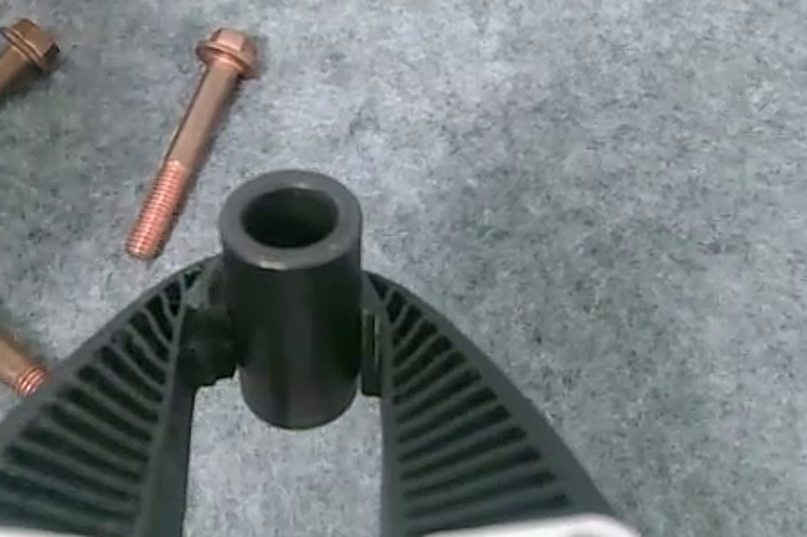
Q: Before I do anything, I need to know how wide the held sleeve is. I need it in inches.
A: 0.8in.
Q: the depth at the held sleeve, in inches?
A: 4.3in.
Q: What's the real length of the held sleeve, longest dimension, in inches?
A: 1.6in.
